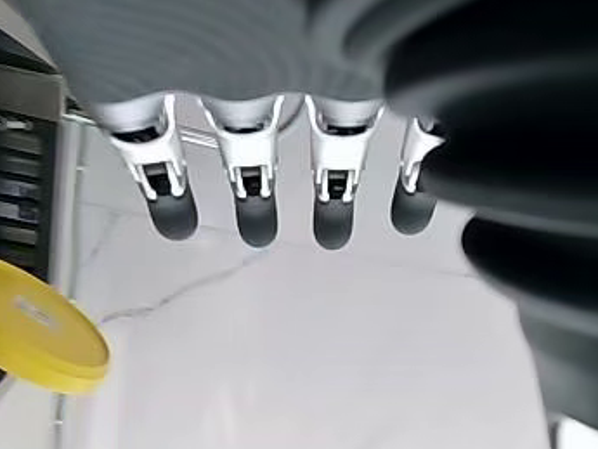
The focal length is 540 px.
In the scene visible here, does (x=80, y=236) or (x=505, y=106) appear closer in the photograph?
(x=505, y=106)

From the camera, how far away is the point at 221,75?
0.089 meters

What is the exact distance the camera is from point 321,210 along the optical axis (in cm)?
20.7

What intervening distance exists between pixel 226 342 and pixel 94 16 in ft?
2.678

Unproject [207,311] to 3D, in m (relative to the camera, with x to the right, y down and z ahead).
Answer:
(-0.148, 0.139, 0.845)

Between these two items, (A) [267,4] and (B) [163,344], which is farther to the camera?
(B) [163,344]

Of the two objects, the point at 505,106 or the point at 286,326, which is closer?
the point at 505,106

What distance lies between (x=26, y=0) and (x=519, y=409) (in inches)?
42.80

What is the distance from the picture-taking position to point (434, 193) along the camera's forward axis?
7.8 cm

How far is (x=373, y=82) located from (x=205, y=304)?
79.4 centimetres

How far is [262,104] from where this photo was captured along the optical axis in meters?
0.116

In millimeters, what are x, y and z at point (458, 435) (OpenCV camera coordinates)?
(305, 405, 958)

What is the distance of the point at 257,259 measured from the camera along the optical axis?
2.798 feet

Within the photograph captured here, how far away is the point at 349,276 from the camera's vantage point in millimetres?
883

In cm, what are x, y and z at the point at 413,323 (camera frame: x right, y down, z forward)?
(19.9, 17.3, 91.3)

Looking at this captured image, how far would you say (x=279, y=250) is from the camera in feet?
2.816

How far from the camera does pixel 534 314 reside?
0.254 feet

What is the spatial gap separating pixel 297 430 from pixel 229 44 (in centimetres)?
90.0

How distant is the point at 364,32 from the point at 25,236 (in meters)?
0.660

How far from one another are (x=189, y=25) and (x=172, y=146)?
68 mm

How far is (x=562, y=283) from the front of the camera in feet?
0.230
